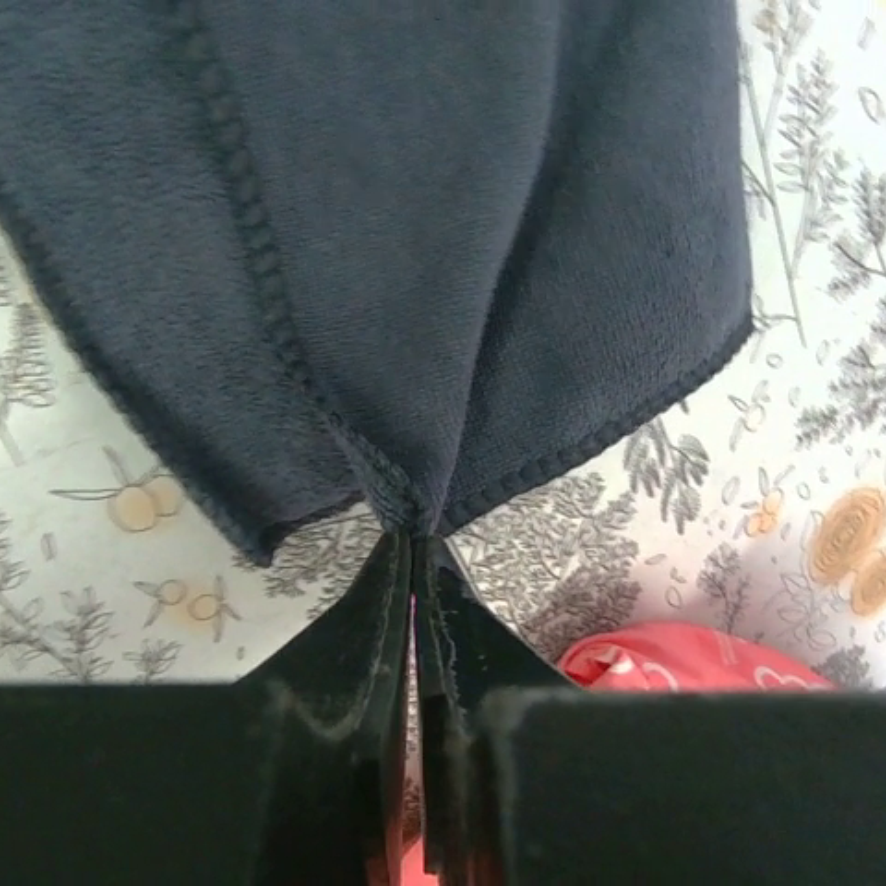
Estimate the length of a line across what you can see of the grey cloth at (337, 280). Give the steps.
Physical size ≈ 14.4 cm
Edges: (34, 280), (750, 280)
Size in pixels = 750 - 34 = 716 px
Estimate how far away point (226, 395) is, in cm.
15.1
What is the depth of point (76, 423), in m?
0.151
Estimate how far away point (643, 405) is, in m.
0.174
